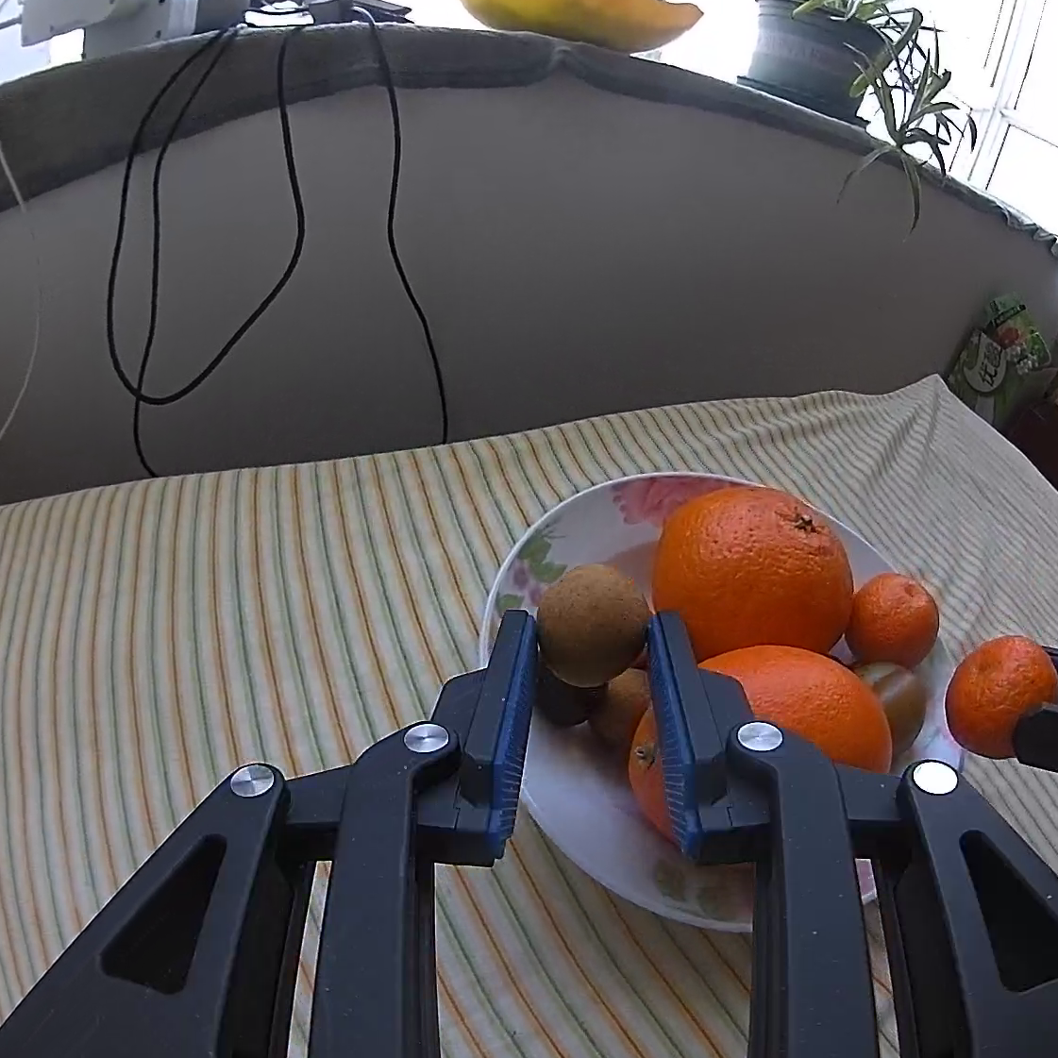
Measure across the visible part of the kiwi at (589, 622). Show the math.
Real size ≈ 2.4 cm
Edge pixels: (557, 580), (624, 669)
Apparent size = √((624 - 557)² + (669 - 580)²) = 111 px
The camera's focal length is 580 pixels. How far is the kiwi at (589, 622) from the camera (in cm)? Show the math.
Depth = focal length × real size / apparent size = 580 × 2.4 / 111 = 12.5 cm
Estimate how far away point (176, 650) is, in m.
0.159
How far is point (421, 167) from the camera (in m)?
0.304
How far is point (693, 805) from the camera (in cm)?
6.8
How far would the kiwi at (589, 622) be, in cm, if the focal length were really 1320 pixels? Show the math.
Depth = focal length × real size / apparent size = 1320 × 2.4 / 111 = 28.5 cm
